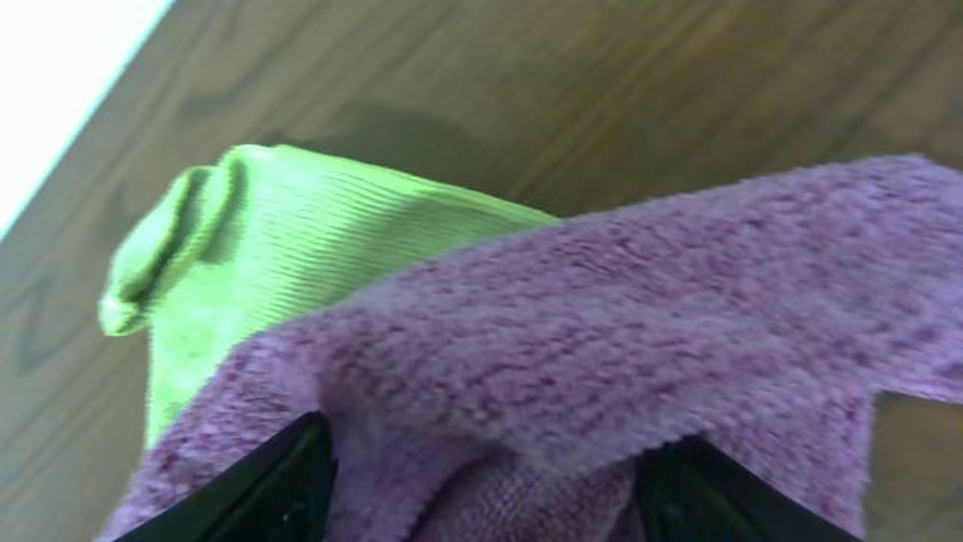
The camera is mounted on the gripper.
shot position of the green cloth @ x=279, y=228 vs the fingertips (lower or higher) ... higher
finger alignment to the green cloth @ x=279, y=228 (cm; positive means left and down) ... [+5.6, -2.5]
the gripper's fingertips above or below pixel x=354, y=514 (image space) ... above
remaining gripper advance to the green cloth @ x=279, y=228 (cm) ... 5.7
